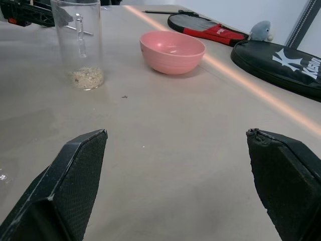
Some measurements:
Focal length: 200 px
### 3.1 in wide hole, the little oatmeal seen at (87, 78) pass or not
yes

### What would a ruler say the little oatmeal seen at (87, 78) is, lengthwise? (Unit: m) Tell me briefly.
Physically, the little oatmeal seen at (87, 78) is about 0.054 m in length.

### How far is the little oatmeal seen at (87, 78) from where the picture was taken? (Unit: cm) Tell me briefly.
The little oatmeal seen at (87, 78) appears at a camera distance of 33.1 cm.

